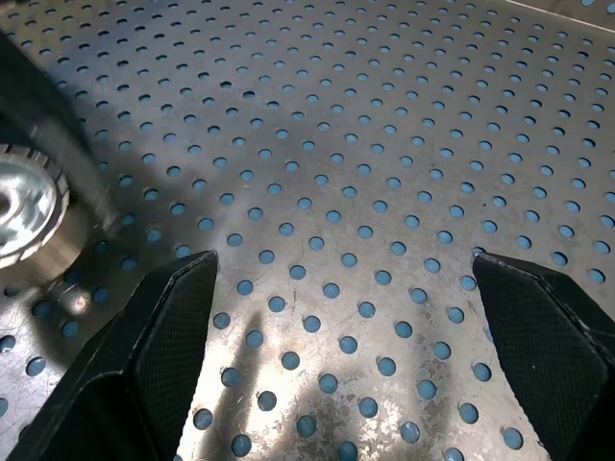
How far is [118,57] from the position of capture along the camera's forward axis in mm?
215

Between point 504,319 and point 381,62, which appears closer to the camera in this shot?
point 504,319

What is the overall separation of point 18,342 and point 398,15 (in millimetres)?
268

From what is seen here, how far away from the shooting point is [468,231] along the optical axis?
16.4 cm

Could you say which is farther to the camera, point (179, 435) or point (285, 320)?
point (285, 320)

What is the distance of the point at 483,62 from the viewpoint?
0.224 m

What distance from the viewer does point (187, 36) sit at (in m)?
0.227

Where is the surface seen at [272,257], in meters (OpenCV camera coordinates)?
(-0.012, 0.011, 0.156)

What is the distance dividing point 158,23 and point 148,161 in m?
0.111

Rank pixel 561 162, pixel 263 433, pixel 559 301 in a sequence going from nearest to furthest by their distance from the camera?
pixel 559 301
pixel 263 433
pixel 561 162

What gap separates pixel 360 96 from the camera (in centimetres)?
20.5

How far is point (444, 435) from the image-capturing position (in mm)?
125

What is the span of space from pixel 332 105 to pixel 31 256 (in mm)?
152

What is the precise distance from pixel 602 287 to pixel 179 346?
6.53 inches

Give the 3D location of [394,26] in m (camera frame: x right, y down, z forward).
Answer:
(0.059, -0.131, 0.239)

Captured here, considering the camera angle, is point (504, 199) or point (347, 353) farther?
point (504, 199)

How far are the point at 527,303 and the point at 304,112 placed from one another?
0.149 meters

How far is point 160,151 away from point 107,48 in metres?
0.091

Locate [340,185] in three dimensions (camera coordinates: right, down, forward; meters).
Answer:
(0.018, -0.021, 0.175)

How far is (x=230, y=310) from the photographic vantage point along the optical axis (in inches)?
5.64

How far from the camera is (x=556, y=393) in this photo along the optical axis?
68 millimetres

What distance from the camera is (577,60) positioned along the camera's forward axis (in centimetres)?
22.7

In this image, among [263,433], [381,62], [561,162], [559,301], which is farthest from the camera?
[381,62]
